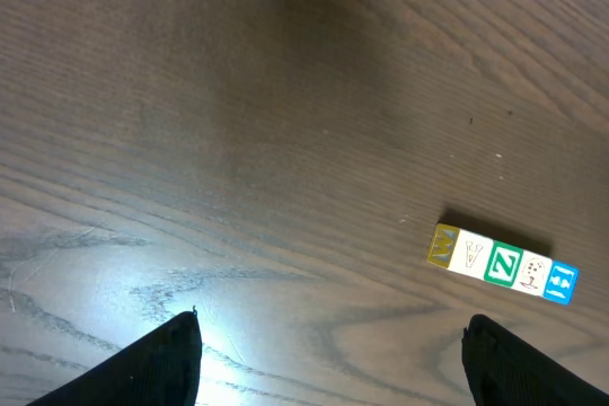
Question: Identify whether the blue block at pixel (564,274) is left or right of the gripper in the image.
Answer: Confirmed: right.

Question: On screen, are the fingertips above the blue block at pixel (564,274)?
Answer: No.

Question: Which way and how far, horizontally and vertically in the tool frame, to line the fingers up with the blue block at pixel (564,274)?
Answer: Move the gripper 180 mm to the right and 101 mm down.

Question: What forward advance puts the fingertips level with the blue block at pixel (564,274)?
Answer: About 159 mm, forward only.

